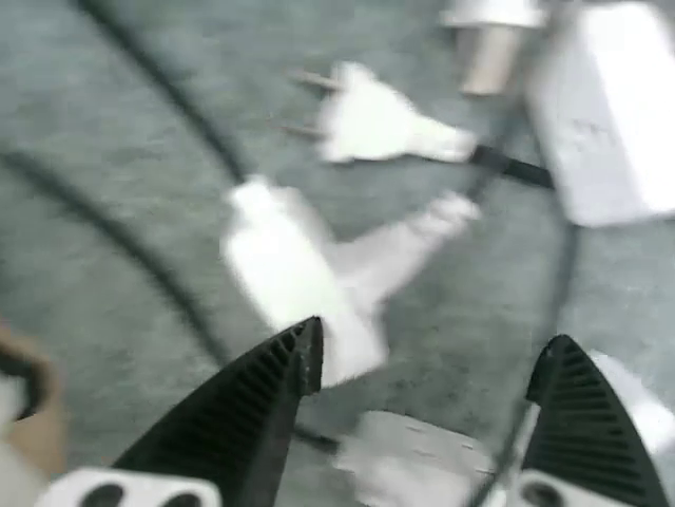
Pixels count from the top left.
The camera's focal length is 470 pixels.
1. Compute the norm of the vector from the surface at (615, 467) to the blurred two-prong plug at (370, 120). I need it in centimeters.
9.1 cm
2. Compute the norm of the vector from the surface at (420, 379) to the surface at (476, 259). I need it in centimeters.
4.7 cm
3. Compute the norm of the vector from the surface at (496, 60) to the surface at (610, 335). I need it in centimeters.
10.5 cm
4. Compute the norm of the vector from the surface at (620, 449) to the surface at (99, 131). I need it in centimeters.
13.4 cm
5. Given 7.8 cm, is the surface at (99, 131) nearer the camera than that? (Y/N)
N
